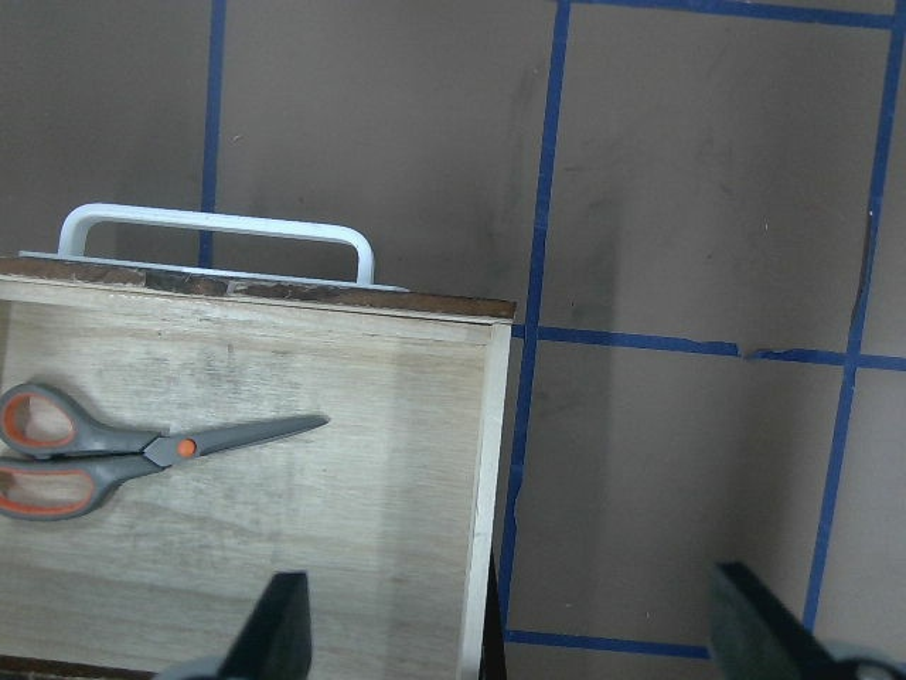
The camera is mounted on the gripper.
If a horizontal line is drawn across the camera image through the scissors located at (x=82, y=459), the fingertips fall below it.
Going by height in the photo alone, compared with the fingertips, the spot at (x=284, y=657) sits lower.
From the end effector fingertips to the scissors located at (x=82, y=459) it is 12.0 inches.
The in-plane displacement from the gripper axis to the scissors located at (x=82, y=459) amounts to 8.8 inches left and 1.2 inches down.
